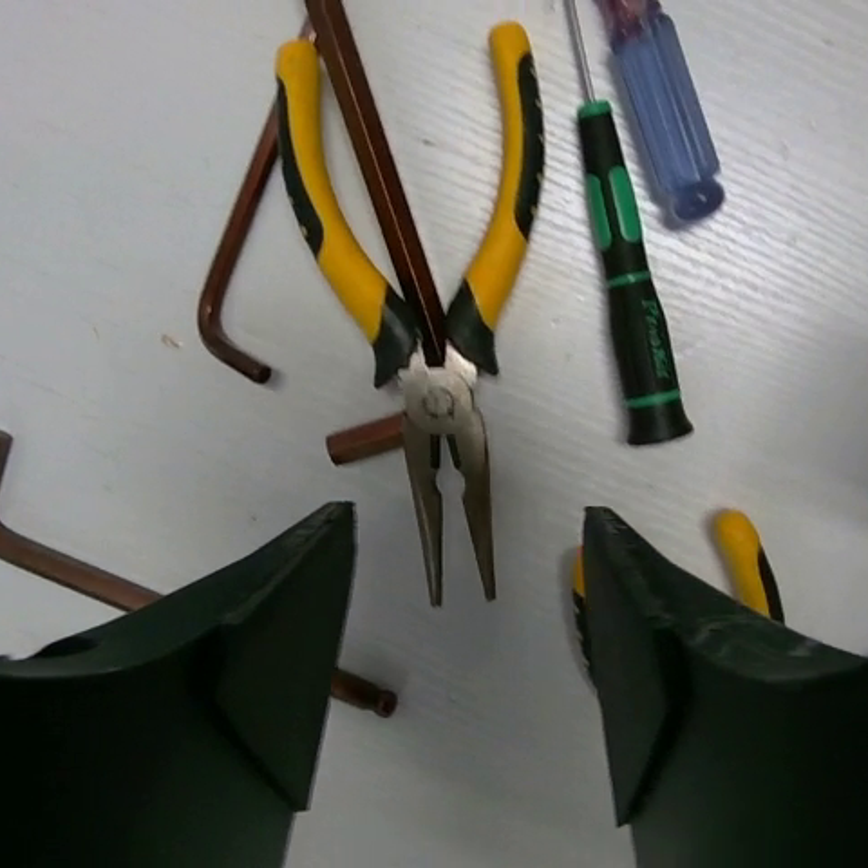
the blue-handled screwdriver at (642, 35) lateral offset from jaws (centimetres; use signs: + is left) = -5
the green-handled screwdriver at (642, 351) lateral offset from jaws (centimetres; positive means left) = -5
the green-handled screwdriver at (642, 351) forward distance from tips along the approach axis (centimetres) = 7
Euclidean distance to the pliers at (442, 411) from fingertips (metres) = 0.06
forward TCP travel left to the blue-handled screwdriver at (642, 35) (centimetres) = 12
